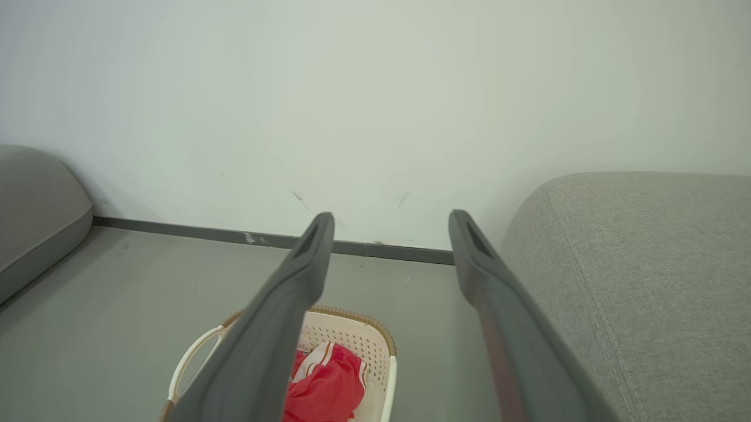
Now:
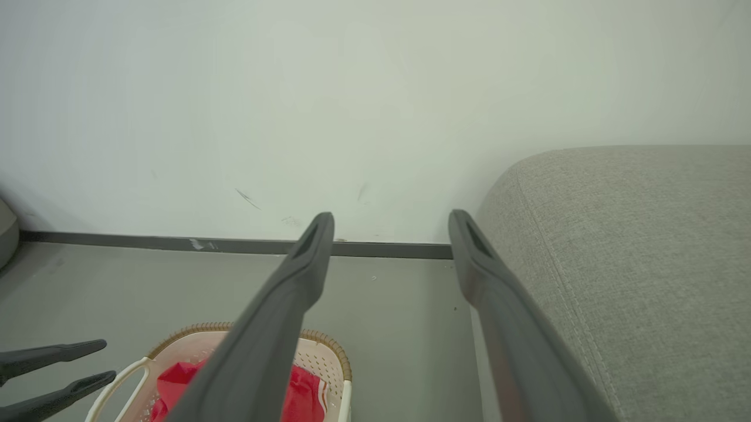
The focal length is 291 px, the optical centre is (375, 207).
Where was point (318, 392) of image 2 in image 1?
[359, 372]
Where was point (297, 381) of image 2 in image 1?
[342, 359]
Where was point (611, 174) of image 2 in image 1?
[630, 195]
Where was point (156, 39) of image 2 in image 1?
[244, 62]
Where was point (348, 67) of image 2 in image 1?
[403, 93]
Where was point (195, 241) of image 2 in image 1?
[248, 235]
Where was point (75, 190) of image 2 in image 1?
[149, 184]
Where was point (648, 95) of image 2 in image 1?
[671, 128]
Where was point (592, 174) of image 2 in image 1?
[614, 194]
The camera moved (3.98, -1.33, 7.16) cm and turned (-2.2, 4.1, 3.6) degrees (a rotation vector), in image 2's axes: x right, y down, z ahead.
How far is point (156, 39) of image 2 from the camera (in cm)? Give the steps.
Match in image 1: (244, 62)
Lens distortion: too large to triangulate
Depth ≈ 44.1 cm
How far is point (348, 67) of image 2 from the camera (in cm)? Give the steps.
Match in image 1: (403, 93)
Lens distortion: small
Without the rotation = (403, 93) rotated by (2.2, -4.1, -3.6) degrees = (375, 79)
Shift in x = 375 - 348 = 27 px
Pixels from centre = 375 - 375 = 0 px
Depth = (focal length × move right - pixels from centre × move ahead) / shift = (291 × 3.98 - 0 × 7.16) / 27 = (1158.18 - 0) / 27 = 1158.18 / 27 = 42.9 cm
